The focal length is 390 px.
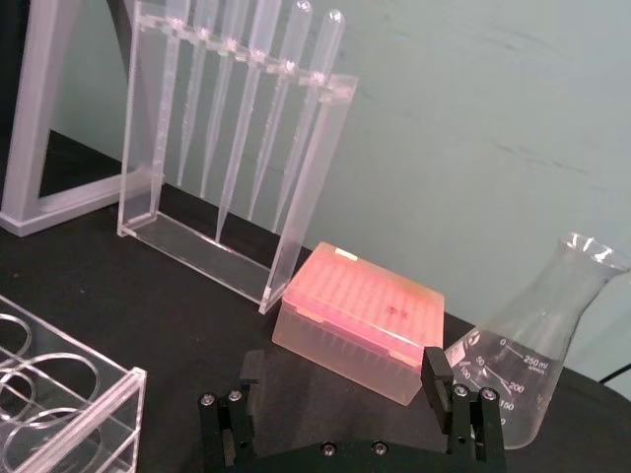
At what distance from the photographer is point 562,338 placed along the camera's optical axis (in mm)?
247

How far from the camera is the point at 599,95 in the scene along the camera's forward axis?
1.742 ft

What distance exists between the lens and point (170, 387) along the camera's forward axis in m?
0.24

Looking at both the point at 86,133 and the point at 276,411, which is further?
the point at 86,133

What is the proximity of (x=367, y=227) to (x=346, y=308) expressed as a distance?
472 millimetres

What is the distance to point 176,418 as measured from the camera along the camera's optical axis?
22.4 centimetres

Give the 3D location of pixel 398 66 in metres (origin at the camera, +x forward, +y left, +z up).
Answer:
(0.603, -0.131, 0.267)

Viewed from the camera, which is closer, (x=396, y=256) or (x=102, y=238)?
(x=102, y=238)

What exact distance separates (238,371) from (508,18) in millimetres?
577

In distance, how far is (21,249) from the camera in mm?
296

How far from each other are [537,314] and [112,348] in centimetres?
27.6

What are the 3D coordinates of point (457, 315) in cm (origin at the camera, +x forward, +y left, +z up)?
(74.7, -27.6, -15.2)

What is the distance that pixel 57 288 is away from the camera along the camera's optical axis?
275mm

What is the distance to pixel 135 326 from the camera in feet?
0.88

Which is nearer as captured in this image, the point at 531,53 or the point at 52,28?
the point at 52,28

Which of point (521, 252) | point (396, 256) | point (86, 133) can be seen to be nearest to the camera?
point (521, 252)

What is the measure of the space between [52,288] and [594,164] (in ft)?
2.24

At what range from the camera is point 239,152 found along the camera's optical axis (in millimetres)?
296

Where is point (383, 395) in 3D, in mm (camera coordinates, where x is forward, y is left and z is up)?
(283, -50, -116)

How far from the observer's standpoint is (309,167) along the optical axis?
0.27 meters

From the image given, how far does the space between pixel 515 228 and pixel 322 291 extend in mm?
494

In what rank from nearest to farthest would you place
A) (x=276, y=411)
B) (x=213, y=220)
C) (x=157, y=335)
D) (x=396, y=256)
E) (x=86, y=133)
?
1. (x=276, y=411)
2. (x=157, y=335)
3. (x=213, y=220)
4. (x=396, y=256)
5. (x=86, y=133)

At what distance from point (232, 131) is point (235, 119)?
0.02 meters
